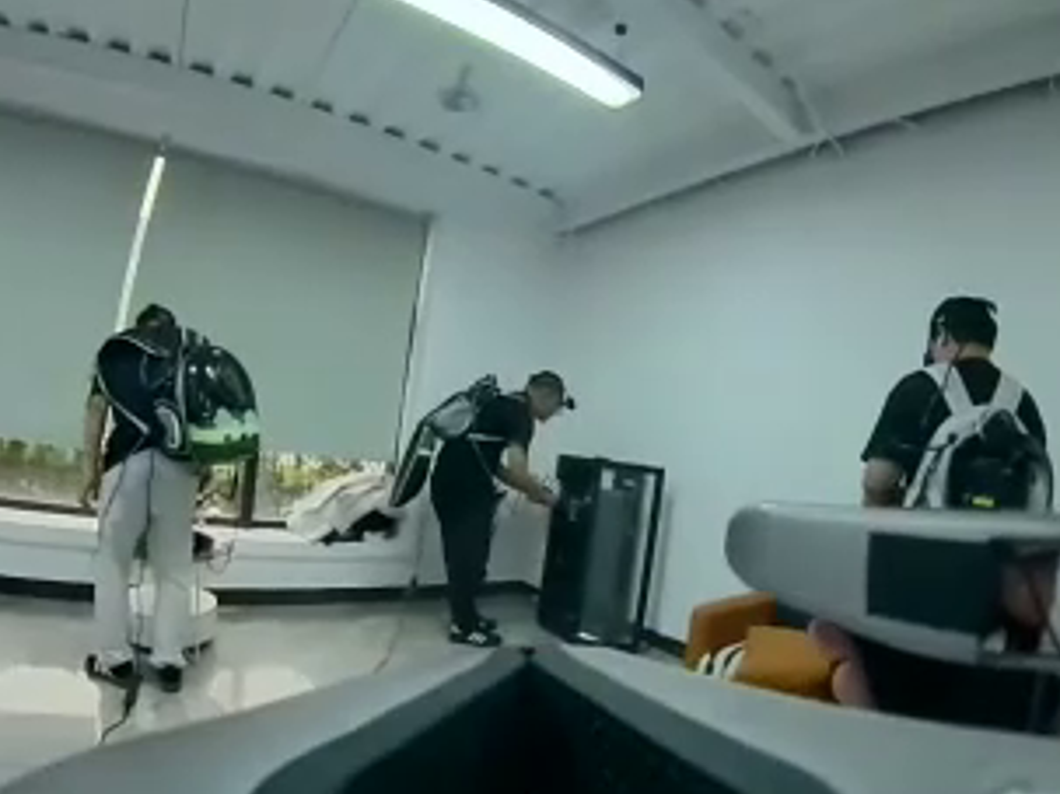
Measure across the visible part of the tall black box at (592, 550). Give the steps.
Physical size ≈ 61.0 cm
Edges: (545, 544), (653, 559)
Apparent size = √((653 - 545)² + (559 - 544)²) = 109 px
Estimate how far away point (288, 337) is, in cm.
291.0
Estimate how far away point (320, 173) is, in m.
2.83
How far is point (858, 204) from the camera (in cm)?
205.2
